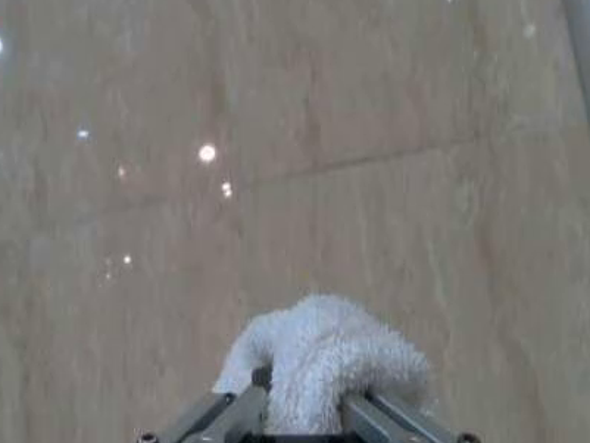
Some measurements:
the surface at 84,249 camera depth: 27.8 cm
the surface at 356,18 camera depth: 29.9 cm
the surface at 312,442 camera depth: 15.0 cm
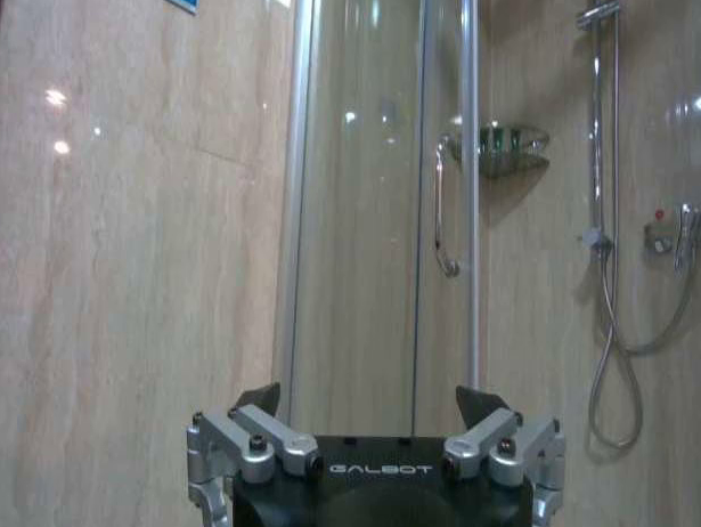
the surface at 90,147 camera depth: 60.5 cm
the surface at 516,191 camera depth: 125.4 cm
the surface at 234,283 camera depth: 73.1 cm
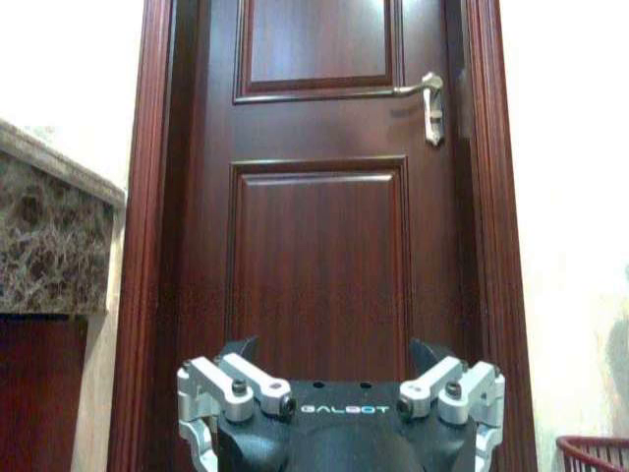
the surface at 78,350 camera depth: 64.8 cm
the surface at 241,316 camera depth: 74.9 cm
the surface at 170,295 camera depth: 73.2 cm
